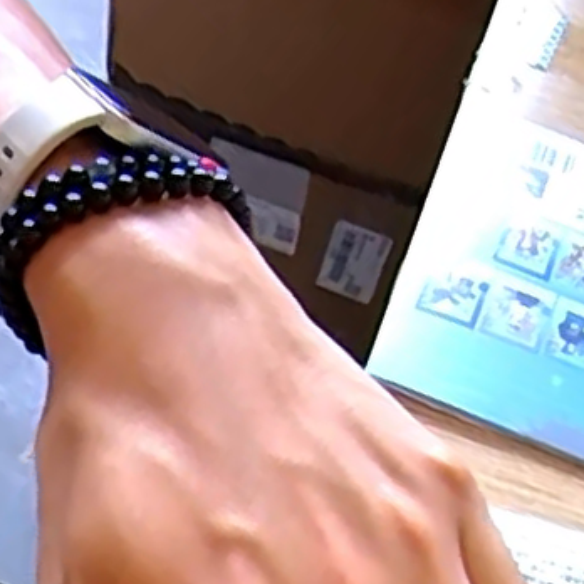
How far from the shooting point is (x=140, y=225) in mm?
237

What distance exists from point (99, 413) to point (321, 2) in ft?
1.64

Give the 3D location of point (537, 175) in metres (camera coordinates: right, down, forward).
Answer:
(0.086, -0.041, 0.353)

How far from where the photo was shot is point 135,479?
0.665 ft

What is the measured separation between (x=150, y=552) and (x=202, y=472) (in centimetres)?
1.9

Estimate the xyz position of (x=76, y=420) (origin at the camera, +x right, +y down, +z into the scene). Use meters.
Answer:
(-0.045, 0.027, 0.217)

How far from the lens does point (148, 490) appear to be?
20.1 centimetres

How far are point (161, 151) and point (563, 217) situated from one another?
15.2cm

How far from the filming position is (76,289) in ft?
0.75

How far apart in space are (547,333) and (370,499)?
119mm

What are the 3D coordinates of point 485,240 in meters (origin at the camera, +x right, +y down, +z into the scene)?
(0.063, -0.017, 0.328)

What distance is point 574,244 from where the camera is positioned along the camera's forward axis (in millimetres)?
332

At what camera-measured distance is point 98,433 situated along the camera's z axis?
0.695ft

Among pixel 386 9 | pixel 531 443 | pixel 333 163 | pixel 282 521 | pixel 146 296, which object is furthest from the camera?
pixel 333 163

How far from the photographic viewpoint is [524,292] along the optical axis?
0.31m

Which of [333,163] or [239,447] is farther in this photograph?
[333,163]

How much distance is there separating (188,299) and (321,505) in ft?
0.18

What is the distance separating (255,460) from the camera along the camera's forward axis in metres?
0.21

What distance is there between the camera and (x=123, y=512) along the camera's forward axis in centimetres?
19.9

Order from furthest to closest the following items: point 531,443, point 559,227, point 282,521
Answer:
point 559,227
point 531,443
point 282,521

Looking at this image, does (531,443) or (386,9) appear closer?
(531,443)

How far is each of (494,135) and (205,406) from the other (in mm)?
205

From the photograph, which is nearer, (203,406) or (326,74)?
(203,406)
